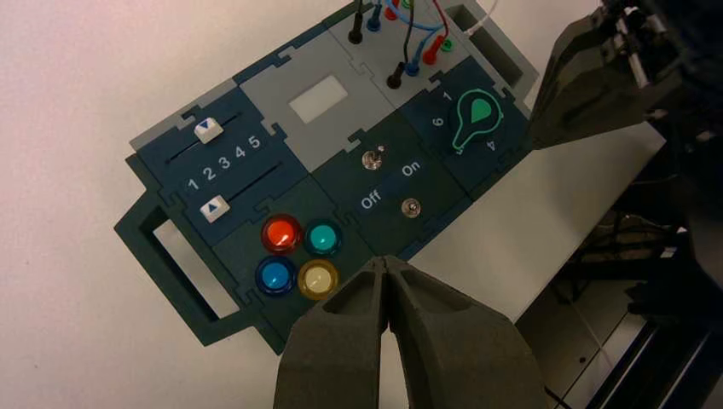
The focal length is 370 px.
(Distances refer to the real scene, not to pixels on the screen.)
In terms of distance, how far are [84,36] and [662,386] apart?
2.244 ft

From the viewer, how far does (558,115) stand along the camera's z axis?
227 mm

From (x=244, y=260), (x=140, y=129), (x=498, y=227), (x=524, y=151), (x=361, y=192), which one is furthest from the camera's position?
(x=498, y=227)

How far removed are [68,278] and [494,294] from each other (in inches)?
16.88

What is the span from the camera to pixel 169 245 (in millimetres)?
360

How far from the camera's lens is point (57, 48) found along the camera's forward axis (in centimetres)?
38.2

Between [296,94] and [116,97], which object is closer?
[296,94]

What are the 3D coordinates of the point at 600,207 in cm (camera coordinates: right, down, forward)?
(29.4, 0.0, 45.0)

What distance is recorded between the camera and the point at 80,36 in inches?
15.27

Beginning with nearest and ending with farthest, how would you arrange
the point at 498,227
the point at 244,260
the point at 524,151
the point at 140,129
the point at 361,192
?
the point at 244,260
the point at 361,192
the point at 524,151
the point at 140,129
the point at 498,227

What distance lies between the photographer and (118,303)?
0.347 meters

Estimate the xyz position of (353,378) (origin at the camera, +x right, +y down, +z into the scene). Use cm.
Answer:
(-0.1, 3.2, 6.9)

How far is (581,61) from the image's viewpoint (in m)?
0.198

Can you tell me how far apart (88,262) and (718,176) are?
0.601 metres

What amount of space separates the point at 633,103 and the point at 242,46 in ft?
1.230

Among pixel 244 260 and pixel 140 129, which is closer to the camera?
pixel 244 260

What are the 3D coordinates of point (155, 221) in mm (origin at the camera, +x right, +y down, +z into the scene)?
(-168, 11, 300)

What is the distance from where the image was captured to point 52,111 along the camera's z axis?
370mm

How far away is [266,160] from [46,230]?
234 millimetres

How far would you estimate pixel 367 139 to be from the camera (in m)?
0.325

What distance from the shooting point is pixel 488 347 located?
0.243ft

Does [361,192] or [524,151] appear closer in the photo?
[361,192]

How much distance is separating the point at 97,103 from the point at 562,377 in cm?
65.2
